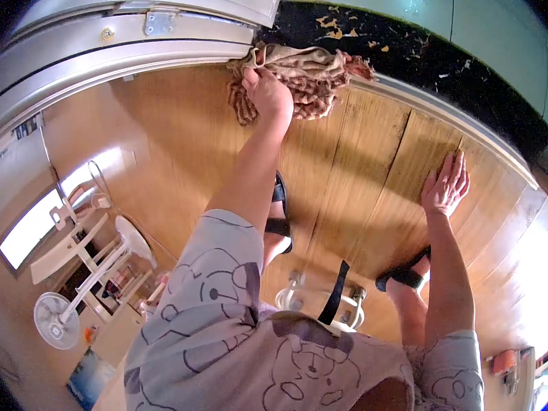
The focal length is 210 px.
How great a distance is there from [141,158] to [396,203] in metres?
0.907

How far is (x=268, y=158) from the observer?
0.322m

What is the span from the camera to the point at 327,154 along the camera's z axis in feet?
1.455

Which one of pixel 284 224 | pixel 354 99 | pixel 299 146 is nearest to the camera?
pixel 354 99

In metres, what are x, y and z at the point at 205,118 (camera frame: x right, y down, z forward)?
(-0.183, -0.233, 0.511)

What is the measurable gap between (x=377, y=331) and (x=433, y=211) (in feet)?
2.457

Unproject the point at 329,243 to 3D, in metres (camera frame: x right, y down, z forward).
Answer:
(0.158, 0.107, 0.584)

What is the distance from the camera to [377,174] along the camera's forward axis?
0.417 meters

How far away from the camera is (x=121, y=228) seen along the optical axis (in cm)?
123.1

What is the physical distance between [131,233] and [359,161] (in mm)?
1420

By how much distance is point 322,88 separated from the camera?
1.155ft

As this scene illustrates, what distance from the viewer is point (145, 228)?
42.69 inches

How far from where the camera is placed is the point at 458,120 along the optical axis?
279 millimetres

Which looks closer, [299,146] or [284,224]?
[299,146]

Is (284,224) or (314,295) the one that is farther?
(314,295)

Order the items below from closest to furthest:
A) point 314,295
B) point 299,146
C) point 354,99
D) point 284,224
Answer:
point 354,99
point 299,146
point 284,224
point 314,295

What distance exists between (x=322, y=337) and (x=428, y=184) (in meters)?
0.370

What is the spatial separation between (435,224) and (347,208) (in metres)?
0.218

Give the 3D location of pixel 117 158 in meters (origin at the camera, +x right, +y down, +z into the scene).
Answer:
(-0.814, -0.251, 0.860)

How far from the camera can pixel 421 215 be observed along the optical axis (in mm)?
424

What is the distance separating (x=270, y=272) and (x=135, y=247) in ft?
3.629

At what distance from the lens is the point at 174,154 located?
2.097ft

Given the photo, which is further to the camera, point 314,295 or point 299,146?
point 314,295
